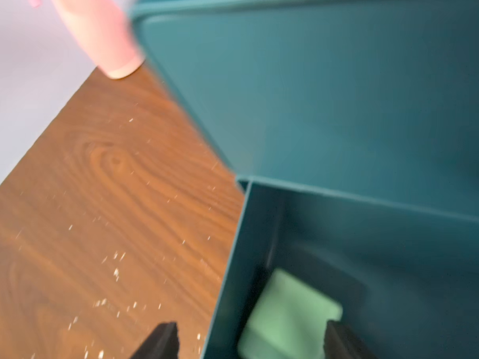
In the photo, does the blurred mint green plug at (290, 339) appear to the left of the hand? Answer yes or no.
no

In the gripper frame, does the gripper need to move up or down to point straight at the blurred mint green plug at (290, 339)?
down

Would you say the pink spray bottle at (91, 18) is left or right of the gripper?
left

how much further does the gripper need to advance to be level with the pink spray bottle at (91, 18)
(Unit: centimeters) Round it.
~37 centimeters

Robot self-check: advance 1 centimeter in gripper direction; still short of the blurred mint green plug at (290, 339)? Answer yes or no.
yes

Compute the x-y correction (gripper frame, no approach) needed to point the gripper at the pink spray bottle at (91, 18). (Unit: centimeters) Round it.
left by 21 centimeters and up by 12 centimeters

